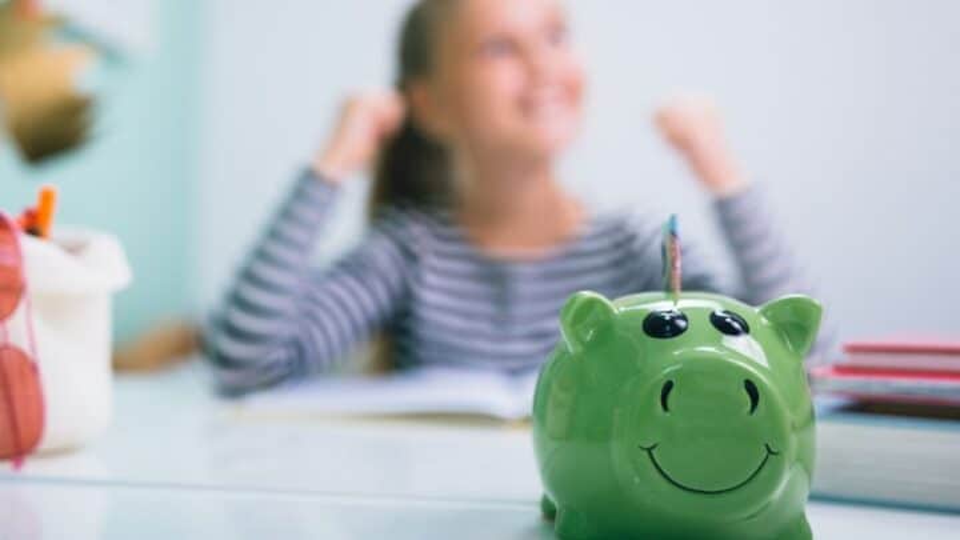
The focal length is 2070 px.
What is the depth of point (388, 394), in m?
1.132
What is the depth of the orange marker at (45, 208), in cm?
89.2
